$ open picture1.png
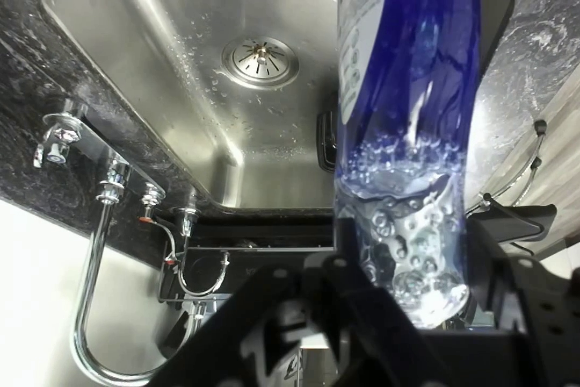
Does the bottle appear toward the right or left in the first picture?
right
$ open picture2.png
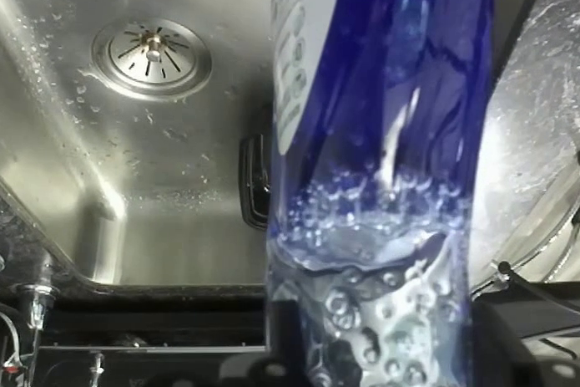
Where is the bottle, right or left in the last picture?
right
